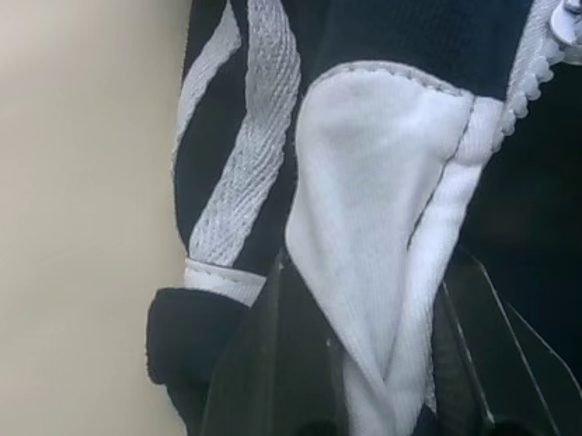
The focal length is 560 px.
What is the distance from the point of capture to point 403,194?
7.0 cm

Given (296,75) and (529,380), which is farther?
(296,75)

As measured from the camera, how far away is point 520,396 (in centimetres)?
6.1

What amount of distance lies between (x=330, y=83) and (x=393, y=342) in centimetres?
3.4

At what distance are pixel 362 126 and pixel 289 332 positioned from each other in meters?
0.03

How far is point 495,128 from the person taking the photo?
0.247 feet

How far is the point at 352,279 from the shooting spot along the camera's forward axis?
6.7 centimetres

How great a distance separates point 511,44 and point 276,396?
5.8 centimetres

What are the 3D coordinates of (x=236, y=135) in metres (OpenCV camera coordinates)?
(-0.010, -0.015, 0.099)

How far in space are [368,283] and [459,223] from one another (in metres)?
0.02

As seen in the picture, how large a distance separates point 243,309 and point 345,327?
0.091 ft

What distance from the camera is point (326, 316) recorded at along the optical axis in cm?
6.6

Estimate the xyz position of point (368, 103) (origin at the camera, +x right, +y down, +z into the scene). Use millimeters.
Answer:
(10, -15, 70)

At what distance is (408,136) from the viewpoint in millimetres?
70

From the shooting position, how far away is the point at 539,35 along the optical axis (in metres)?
0.08

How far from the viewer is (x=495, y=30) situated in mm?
77

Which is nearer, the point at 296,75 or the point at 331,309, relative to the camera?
the point at 331,309

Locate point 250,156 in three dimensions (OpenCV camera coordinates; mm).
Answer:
(-7, -11, 97)

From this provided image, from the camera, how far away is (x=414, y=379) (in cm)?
6.9

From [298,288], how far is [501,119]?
0.04m
